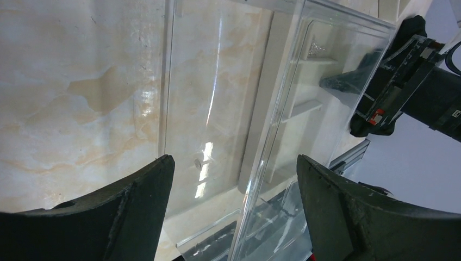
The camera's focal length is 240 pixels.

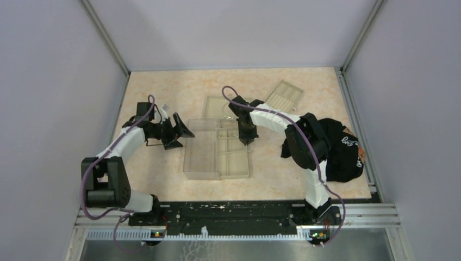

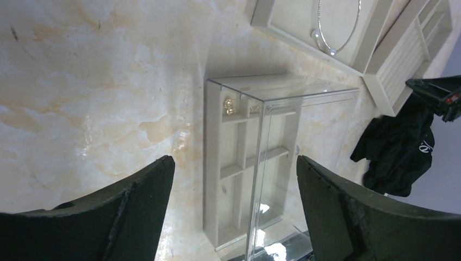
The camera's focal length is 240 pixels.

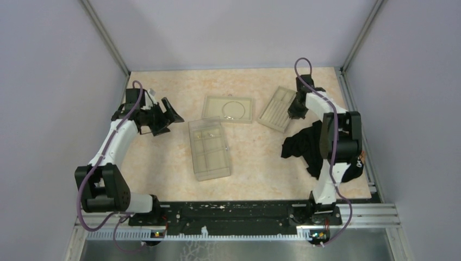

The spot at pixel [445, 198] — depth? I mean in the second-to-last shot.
0.70 meters
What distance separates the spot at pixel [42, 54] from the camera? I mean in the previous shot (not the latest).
0.18 meters
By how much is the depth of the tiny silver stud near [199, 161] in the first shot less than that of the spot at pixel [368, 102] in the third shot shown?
0.23 meters
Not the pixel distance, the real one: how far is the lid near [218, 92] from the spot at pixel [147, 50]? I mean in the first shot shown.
0.08 meters
